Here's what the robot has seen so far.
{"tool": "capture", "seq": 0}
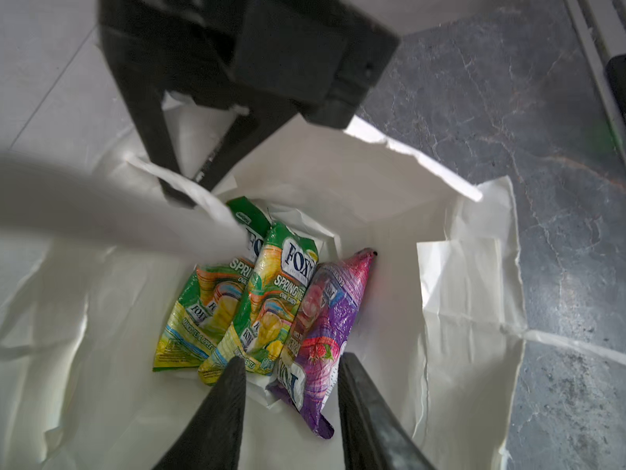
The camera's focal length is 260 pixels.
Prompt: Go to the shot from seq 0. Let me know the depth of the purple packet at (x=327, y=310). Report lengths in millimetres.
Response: About 194 mm.

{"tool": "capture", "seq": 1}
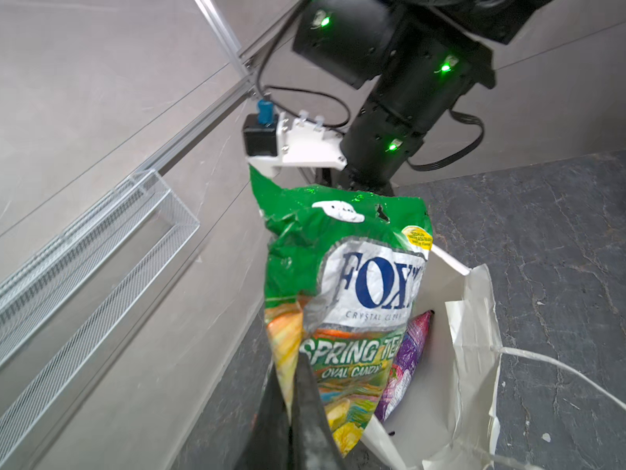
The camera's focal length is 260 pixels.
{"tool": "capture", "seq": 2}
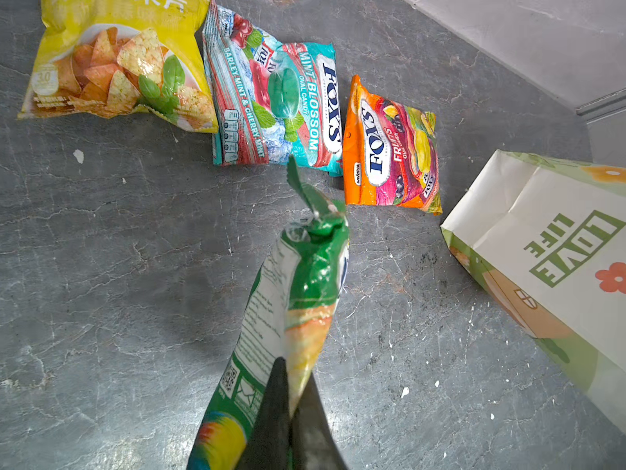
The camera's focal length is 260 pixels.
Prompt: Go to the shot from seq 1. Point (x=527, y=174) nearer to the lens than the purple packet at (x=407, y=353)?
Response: No.

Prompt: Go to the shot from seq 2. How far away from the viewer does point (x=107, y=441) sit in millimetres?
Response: About 178 mm.

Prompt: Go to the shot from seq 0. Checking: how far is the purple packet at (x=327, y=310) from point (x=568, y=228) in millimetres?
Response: About 280 mm.

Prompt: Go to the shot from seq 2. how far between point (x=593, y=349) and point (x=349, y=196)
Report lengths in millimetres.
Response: About 217 mm.

